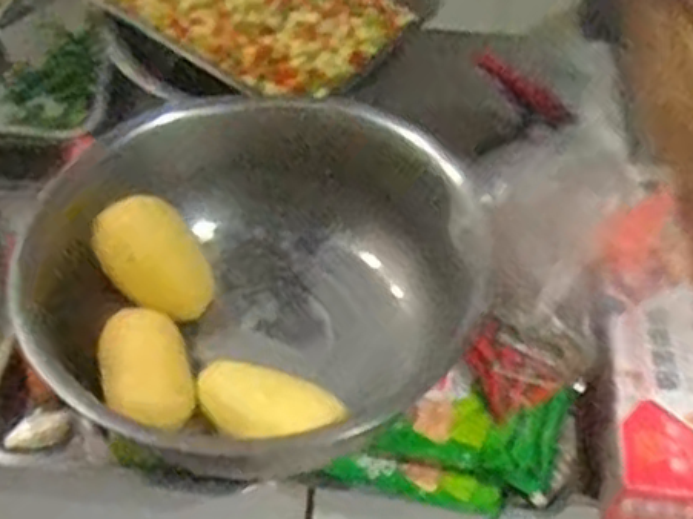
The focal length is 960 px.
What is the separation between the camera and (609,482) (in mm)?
760

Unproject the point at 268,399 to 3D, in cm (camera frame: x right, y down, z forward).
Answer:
(-6.3, 11.3, 77.1)

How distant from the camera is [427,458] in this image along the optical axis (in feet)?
2.54

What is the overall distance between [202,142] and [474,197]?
0.26 meters

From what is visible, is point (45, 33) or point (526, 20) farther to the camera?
point (526, 20)

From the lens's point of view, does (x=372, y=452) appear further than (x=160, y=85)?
No

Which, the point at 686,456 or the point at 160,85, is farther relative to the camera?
the point at 160,85

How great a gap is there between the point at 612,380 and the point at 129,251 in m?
0.41

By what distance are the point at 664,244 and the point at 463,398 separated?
0.25 metres

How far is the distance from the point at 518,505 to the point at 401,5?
1.614ft

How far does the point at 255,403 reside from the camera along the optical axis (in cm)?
76.7

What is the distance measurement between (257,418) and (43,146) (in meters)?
0.36

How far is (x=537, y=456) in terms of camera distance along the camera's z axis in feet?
2.50

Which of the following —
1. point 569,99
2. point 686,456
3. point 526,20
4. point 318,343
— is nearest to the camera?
point 686,456

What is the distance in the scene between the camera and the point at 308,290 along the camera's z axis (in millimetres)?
874

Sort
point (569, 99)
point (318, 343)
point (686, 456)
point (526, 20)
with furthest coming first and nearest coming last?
point (526, 20) → point (569, 99) → point (318, 343) → point (686, 456)

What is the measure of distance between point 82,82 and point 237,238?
0.28 meters

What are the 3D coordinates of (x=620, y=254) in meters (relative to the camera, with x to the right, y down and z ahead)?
(0.248, -0.005, 0.879)

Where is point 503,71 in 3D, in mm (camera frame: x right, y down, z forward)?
(161, -193, 989)

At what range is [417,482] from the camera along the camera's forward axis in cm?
78.5

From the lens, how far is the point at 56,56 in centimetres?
102.1

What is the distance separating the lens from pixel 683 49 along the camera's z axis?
1.06 m

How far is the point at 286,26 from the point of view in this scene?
0.92 m
